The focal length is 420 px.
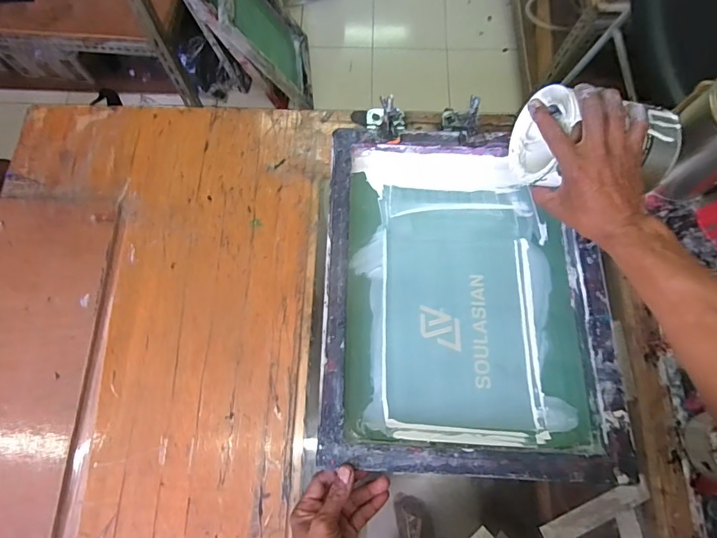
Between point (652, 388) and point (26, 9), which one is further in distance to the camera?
point (26, 9)

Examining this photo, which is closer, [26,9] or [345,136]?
[345,136]

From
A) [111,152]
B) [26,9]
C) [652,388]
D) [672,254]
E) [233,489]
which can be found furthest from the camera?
[26,9]

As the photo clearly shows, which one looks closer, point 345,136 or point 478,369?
point 478,369

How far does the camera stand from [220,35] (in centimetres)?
124.5

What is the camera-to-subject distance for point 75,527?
1.593 feet

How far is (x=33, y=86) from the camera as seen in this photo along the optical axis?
161.2cm

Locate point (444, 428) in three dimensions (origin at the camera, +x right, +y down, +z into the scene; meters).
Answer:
(0.103, 0.194, 0.519)

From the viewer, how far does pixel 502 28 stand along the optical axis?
165.9 cm

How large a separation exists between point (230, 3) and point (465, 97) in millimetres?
874

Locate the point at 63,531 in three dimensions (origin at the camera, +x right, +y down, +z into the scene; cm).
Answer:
(-34.6, 30.8, 48.1)

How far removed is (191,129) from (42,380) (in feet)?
1.36

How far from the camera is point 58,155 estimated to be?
0.65 metres

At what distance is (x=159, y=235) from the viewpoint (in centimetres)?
60.8

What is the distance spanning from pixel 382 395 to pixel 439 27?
1.64 meters

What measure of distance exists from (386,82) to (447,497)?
1.42 metres

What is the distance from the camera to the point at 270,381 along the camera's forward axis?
21.79 inches

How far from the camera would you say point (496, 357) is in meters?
0.54

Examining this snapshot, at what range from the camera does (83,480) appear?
0.50 metres

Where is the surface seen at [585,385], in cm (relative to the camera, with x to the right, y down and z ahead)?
(27.1, 13.9, 52.0)

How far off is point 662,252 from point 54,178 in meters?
0.80

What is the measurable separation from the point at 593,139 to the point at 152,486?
0.64m

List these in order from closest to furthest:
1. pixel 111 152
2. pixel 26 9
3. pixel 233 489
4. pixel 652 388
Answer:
pixel 233 489 → pixel 652 388 → pixel 111 152 → pixel 26 9
